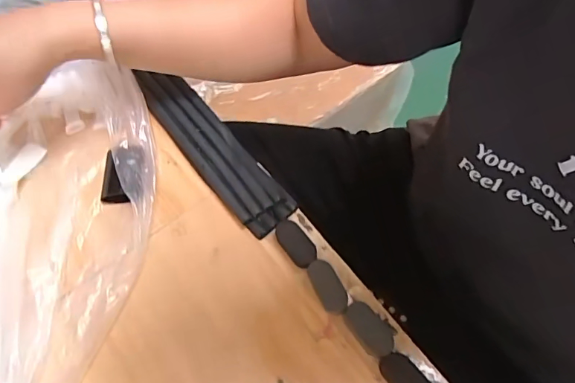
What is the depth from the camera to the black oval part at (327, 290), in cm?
30.4
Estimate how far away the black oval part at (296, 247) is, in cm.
31.9
